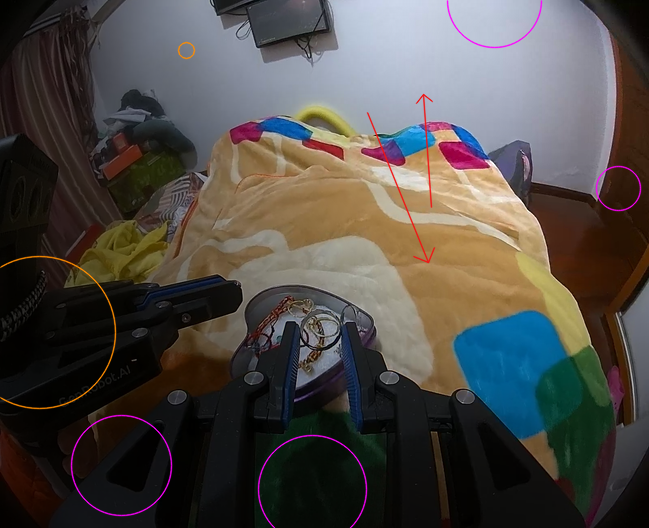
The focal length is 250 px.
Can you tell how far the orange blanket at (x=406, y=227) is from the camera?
around 25.2 cm
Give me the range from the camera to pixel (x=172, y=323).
around 9.4 cm
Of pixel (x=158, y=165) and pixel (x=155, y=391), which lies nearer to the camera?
pixel (x=155, y=391)
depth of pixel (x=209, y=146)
around 146.2 cm
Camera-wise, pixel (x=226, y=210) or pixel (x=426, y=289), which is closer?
pixel (x=426, y=289)
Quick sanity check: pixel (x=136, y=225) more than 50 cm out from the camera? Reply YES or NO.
YES
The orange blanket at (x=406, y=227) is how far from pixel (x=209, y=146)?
around 166.7 cm
